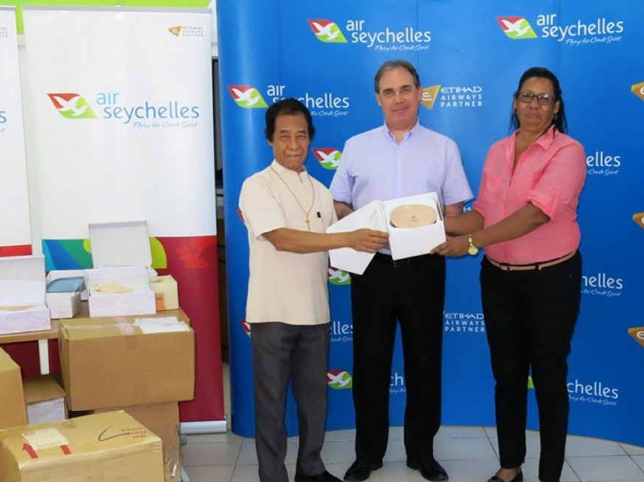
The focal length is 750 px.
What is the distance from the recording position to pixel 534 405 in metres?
3.75

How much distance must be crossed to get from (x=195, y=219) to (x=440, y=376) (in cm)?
139

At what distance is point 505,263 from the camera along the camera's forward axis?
9.41ft

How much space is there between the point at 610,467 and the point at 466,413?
0.75 m

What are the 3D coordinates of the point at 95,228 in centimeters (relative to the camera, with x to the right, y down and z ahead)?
(-105, -6, 352)

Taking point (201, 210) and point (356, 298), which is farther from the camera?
point (201, 210)

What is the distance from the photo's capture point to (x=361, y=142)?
3100mm

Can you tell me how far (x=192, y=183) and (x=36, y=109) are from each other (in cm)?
78

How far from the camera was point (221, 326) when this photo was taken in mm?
5503

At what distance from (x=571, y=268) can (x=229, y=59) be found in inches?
70.1

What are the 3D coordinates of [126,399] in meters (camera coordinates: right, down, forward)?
(-0.75, 0.61, 2.91)

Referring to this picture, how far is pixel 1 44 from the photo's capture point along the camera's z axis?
342cm

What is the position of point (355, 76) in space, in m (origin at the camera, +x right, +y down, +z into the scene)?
(0.16, -0.78, 3.56)

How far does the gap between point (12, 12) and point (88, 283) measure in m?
1.27

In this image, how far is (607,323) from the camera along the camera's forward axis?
11.7 feet

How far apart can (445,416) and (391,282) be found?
3.94 ft

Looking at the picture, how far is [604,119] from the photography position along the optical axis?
3.43 meters

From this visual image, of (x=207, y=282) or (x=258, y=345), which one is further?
(x=207, y=282)

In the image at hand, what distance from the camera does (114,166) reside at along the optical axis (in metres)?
3.59

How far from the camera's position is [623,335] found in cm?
354
